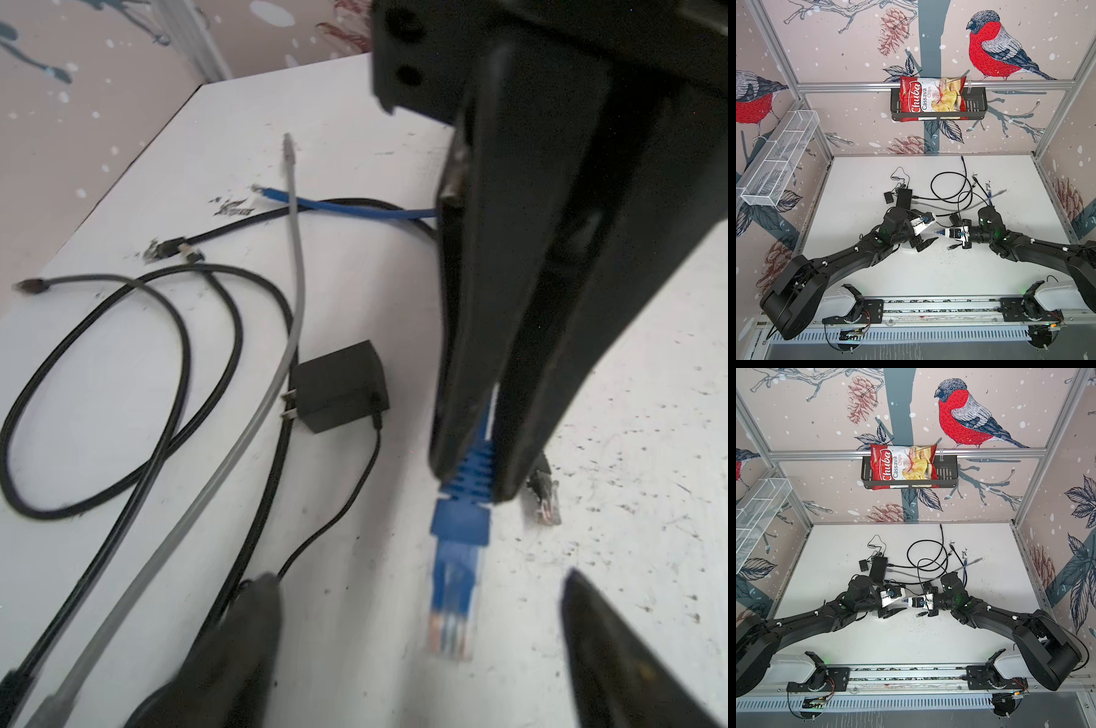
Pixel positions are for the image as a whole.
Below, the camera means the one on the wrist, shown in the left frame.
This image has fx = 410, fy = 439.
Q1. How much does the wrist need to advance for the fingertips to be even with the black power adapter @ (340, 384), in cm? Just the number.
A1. 14.1

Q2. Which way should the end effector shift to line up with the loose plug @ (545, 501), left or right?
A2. right

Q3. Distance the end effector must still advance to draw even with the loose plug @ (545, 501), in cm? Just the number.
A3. 7.8

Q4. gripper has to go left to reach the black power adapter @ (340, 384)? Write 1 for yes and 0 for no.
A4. 1

